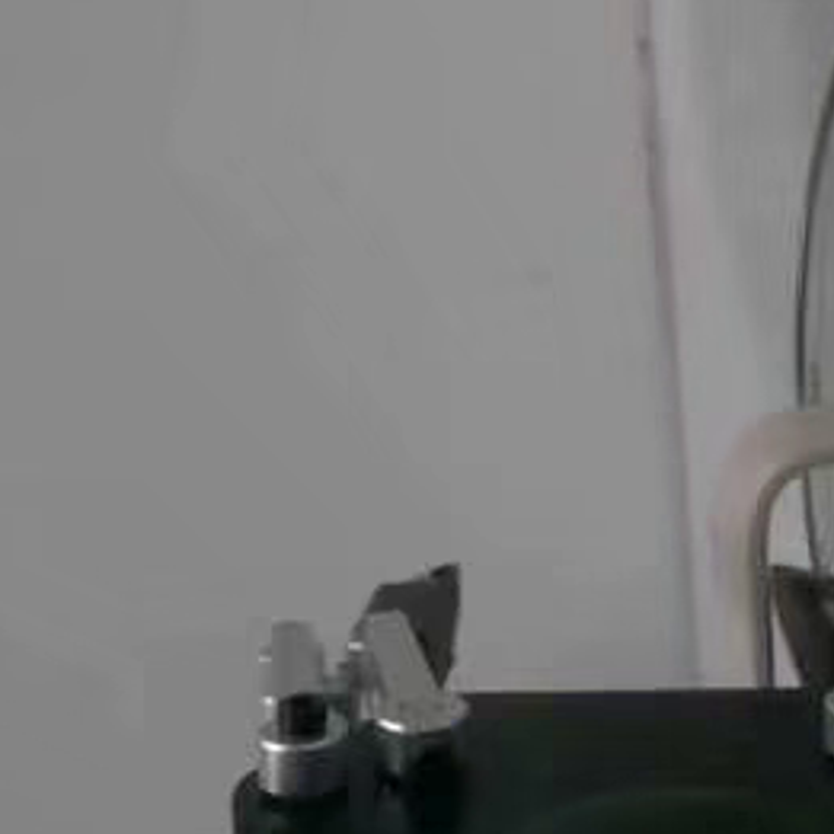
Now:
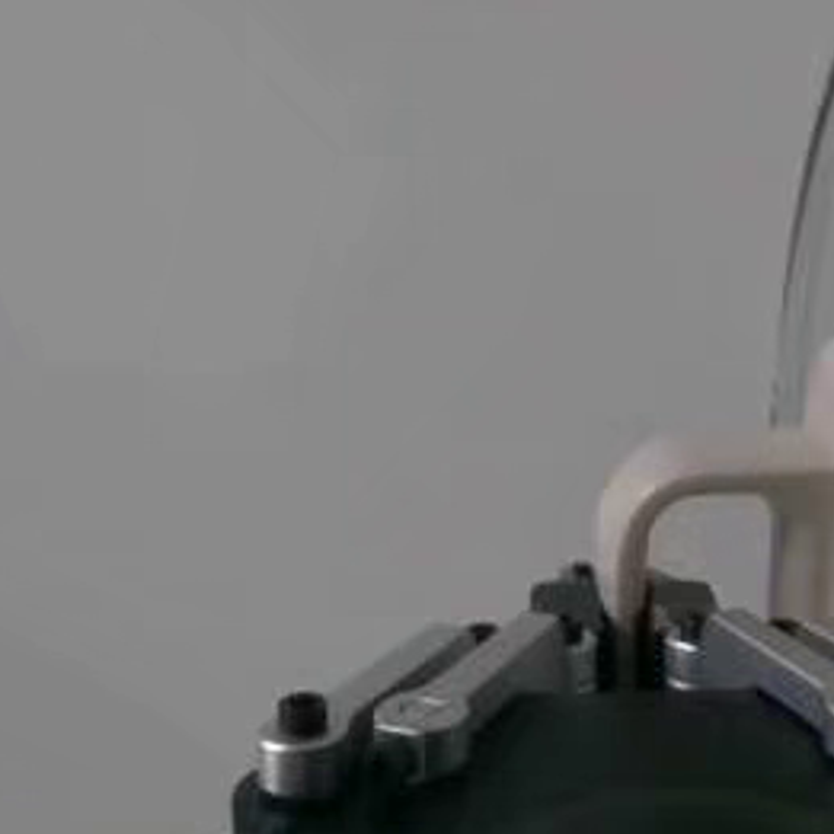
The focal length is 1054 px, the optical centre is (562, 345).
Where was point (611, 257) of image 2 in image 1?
[201, 354]
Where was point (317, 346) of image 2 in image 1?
out of view
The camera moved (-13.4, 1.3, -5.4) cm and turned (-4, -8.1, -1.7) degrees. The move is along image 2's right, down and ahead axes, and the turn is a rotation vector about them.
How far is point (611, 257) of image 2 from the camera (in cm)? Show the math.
Match in image 1: (201, 354)
Lens distortion: small
Without the rotation = (201, 354) rotated by (4, 8.1, 1.7) degrees = (361, 273)
Parallax in x = 361 − 611 = -250 px
Pixels from centre = 361 − 562 = -201 px
Depth = (focal length × move right − pixels from centre × move ahead) / parallax = (1054 × (-13.4) − (-201) × (-5.4)) / (-250) = (-14123.6 − 1085.4) / (-250) = -15209 / (-250) = 60.8 cm
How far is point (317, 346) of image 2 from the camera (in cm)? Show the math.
Match in image 1: out of view, so can't triangulate
Estimated depth ≈ 62.4 cm
